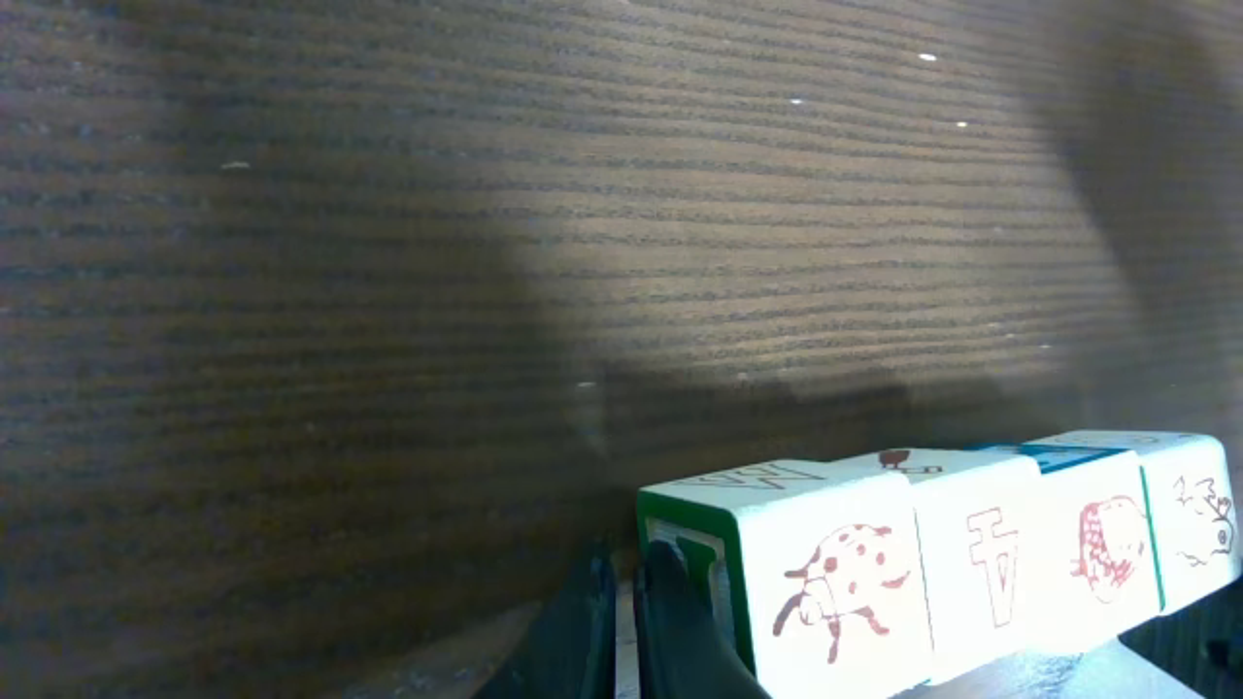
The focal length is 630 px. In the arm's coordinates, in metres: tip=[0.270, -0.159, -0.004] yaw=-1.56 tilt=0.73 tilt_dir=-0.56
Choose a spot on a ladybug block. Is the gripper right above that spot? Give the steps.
Ladybug block: at (839, 585)
Where the gripper would land: (608, 568)
Error right in the picture ≈ 0.020 m
Error up in the picture ≈ 0.002 m
Picture right, in the arm's axes = (cos(yaw), sin(yaw)) = (cos(-1.56), sin(-1.56)) = (0.011, -1.000)
Picture up, in the arm's axes = (-sin(yaw), cos(yaw)) = (1.000, 0.011)
Move = error right × picture right + error up × picture up = 0.020 × (0.011, -1.000) + 0.002 × (1.000, 0.011) = (0.002, -0.020) m
Target = tip + move = (0.270, -0.159) + (0.002, -0.020) = (0.272, -0.179) m
Length of the move = √(0.002² + (-0.020)²) = 0.02010 m
Lined up (within 0.02 m)? 0.02010 ≥ 0.02, so no
